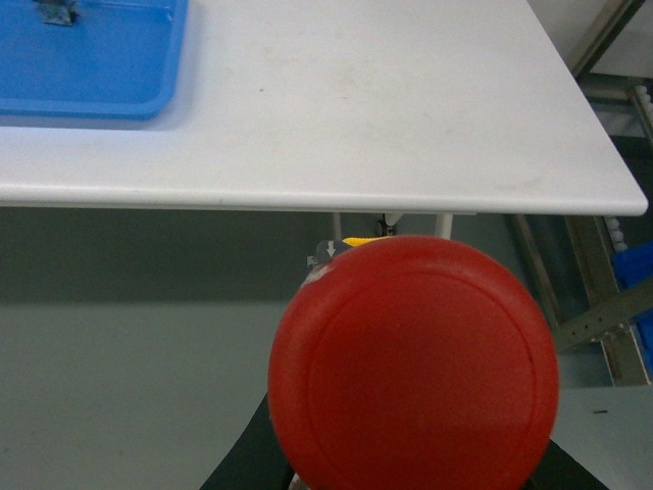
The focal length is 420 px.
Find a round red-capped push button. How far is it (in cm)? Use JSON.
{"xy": [414, 366], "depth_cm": 5.4}
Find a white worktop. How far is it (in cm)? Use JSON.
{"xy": [348, 102], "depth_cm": 49.4}
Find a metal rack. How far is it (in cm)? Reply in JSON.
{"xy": [602, 296], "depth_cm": 105.1}
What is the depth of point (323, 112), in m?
0.478
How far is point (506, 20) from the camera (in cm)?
65.4
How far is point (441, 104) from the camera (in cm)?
52.2
